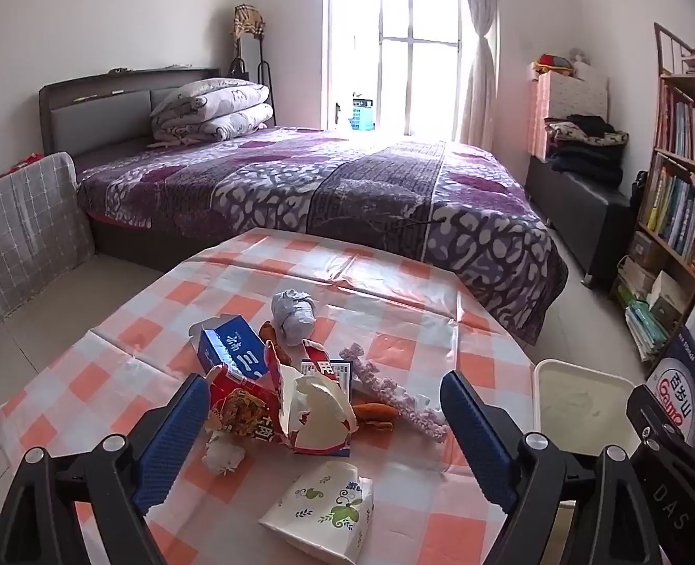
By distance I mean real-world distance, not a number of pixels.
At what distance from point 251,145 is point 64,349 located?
1167 millimetres

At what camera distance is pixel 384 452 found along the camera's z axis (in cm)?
27.3

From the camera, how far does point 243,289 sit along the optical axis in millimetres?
484

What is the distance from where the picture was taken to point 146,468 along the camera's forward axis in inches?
2.26

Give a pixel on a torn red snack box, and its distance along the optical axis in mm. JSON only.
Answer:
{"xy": [280, 410], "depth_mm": 239}

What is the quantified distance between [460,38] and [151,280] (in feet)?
8.74

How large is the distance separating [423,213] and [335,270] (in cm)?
23.1

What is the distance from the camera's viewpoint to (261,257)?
561 millimetres

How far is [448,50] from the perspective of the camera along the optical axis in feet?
6.49

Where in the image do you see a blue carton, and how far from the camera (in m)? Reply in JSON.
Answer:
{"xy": [229, 346], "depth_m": 0.338}

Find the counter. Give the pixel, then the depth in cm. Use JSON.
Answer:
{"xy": [249, 271], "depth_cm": 52.1}

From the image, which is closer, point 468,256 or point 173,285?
point 173,285

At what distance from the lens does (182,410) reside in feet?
0.27

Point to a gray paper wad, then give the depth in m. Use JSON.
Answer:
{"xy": [293, 315], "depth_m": 0.386}

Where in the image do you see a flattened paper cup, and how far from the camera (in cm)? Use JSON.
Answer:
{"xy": [324, 511], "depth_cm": 19.0}

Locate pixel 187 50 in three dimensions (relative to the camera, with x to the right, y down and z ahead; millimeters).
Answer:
(-1136, -1732, 1653)

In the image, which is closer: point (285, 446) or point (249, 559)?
point (249, 559)

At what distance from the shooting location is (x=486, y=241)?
0.59 m

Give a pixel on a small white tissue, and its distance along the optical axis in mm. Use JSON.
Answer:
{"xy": [221, 454], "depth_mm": 230}

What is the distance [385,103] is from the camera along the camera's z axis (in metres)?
2.37

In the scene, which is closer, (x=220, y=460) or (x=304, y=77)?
(x=220, y=460)

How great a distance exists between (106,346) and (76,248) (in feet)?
3.54

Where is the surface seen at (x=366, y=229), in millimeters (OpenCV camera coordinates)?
(40, -110, 656)
